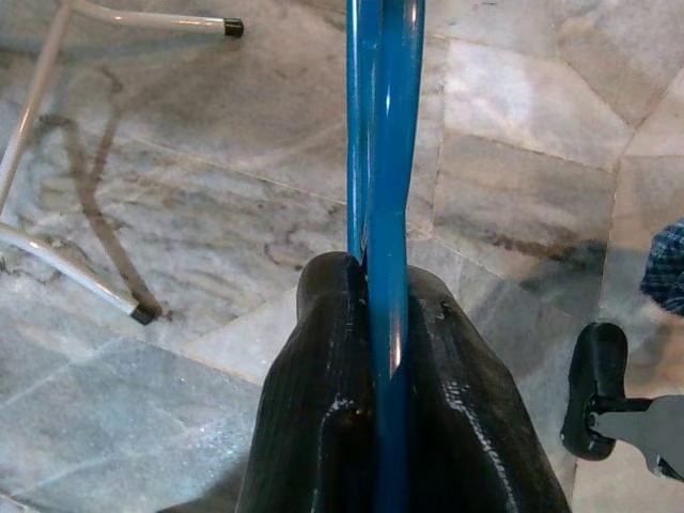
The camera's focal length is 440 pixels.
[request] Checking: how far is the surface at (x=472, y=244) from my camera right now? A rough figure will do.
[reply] 669 mm
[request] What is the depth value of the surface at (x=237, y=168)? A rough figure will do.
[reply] 706 mm
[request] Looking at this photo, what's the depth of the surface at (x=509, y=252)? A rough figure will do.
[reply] 665 mm
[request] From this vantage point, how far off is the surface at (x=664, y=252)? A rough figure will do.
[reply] 474 mm
